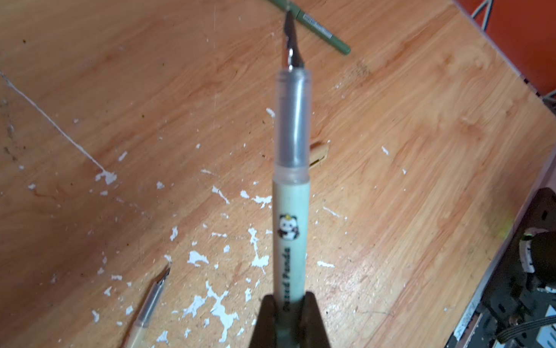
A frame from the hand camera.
(1) Say whether the dark green pen at x=304, y=19 is located less than 20cm from the camera that shot this.
Solution: no
(2) Say whether the beige pen at x=146, y=320 is located less than 8.8cm from the camera that shot this.
Solution: no
(3) Say whether the pale mint pen at x=291, y=218 is located less than 4cm from the camera that shot this.
Solution: no
(4) Say whether point x=396, y=238 is located less than 20cm from the camera that shot this.
Solution: no
